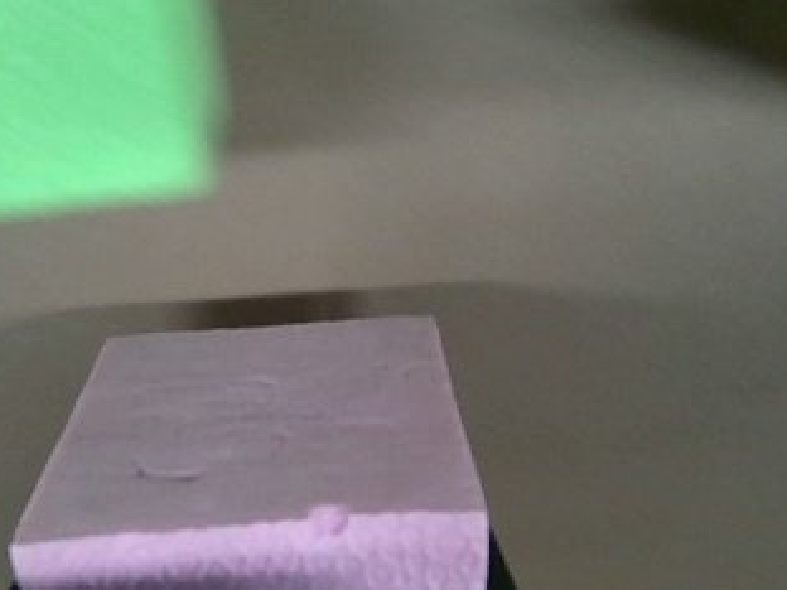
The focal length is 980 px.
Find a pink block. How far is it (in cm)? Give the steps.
Location: (253, 538)
Endpoints: (16, 572), (485, 572)
Apparent size = 485 - 16 = 469 px
True size ~ 5.9 cm
Distance from the camera = focal length * true size / apparent size = 980 * 5.9 / 469 = 12.3 cm
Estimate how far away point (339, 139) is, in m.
0.194
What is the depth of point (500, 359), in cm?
21.3
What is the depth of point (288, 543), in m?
0.120
